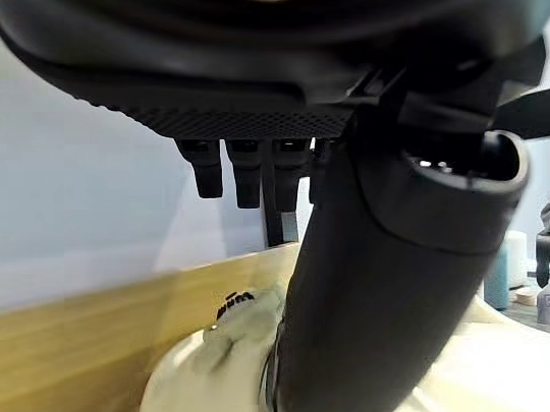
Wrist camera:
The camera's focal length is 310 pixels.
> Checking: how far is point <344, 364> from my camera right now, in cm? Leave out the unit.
7.8
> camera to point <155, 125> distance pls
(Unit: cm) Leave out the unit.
7.8
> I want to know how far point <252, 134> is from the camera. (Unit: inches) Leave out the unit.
3.4
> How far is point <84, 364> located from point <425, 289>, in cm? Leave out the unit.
19.7
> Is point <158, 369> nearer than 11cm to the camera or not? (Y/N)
N.
